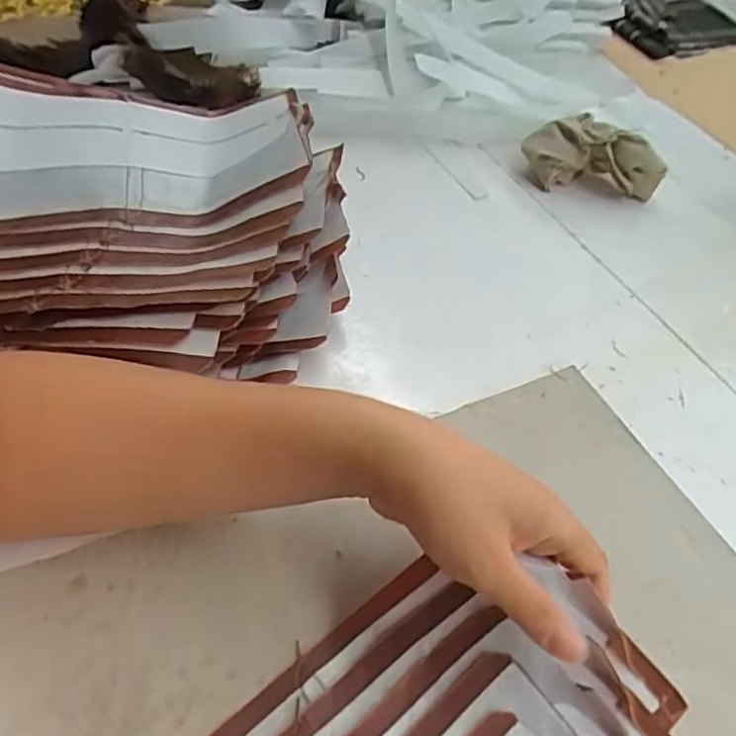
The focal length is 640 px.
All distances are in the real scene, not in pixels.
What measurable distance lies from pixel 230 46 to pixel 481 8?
0.23 meters

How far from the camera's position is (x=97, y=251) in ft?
1.14

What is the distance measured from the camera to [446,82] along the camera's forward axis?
56.1 cm

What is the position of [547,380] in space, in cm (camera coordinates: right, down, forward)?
(11.5, 0.8, 40.7)

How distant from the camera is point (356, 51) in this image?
0.58 m

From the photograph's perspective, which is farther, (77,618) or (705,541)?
(705,541)

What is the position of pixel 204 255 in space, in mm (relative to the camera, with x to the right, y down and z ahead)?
(-92, -63, 359)

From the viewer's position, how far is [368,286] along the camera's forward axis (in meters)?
0.47

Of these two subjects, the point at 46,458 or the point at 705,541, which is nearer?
the point at 46,458

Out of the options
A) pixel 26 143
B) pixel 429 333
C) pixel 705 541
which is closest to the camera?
pixel 705 541

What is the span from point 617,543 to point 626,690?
0.07m

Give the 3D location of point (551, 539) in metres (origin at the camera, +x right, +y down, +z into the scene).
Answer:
(0.079, 0.074, 0.274)

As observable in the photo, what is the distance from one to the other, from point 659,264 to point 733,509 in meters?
0.20

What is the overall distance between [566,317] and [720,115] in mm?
350

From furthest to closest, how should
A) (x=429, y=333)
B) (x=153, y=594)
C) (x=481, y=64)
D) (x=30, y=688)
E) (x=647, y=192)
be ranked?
(x=481, y=64)
(x=647, y=192)
(x=429, y=333)
(x=153, y=594)
(x=30, y=688)

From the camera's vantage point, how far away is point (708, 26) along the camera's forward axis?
715mm

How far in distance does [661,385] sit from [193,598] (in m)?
0.31

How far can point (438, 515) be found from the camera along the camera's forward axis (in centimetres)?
25.7

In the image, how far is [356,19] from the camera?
610 millimetres

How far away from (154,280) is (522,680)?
0.882ft

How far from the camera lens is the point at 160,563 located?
1.055 ft

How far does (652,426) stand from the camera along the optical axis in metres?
0.39

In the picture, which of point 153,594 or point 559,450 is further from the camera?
point 559,450
